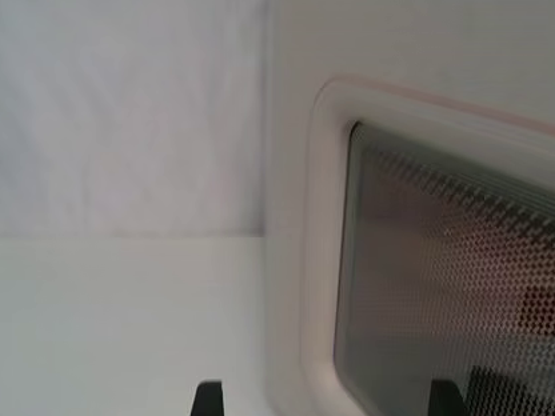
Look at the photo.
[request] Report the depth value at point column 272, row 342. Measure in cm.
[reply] roughly 29.1 centimetres
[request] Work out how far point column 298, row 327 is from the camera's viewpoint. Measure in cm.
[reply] roughly 27.1 centimetres
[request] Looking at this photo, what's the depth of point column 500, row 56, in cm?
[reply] roughly 13.0 centimetres
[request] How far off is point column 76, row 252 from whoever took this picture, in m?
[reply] roughly 0.530 metres
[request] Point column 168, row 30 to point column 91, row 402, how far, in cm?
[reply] roughly 33.0 centimetres
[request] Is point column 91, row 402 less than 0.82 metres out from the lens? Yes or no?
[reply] yes
